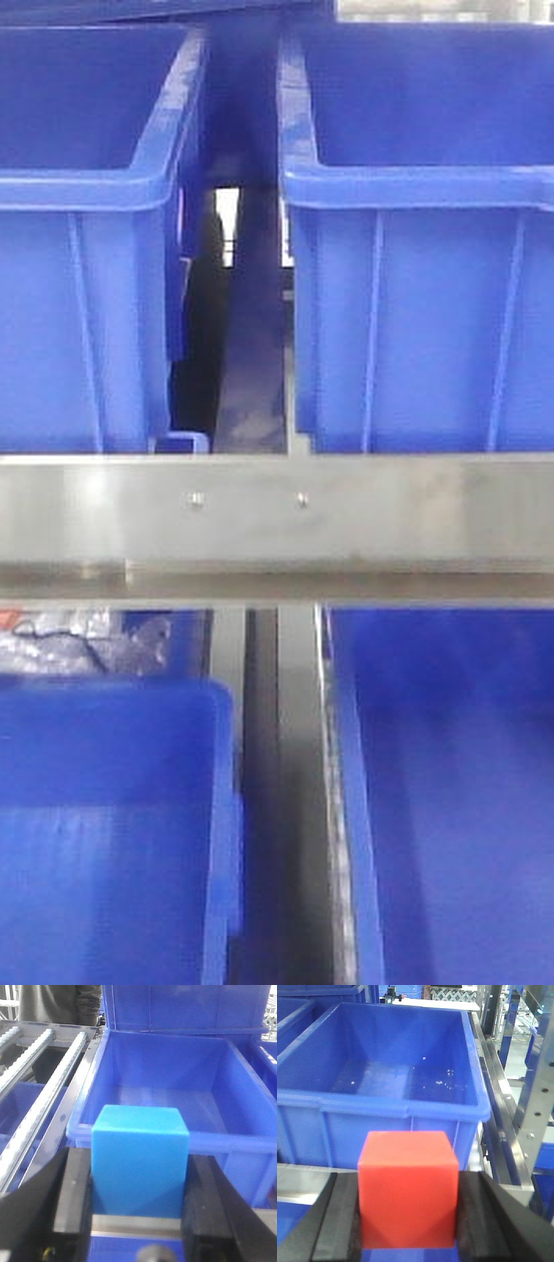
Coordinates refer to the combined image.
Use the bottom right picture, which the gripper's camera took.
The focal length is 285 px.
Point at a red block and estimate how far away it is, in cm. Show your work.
Position in the image: (408, 1187)
Edges: (359, 1196), (457, 1196)
Apparent span = 457 - 359 = 98 px
True span ≈ 3.4 cm
Distance = focal length × true span / apparent span = 285 × 3.4 / 98 = 9.9 cm
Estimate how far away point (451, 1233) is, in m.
0.107
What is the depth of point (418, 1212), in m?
0.101
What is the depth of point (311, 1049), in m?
0.603
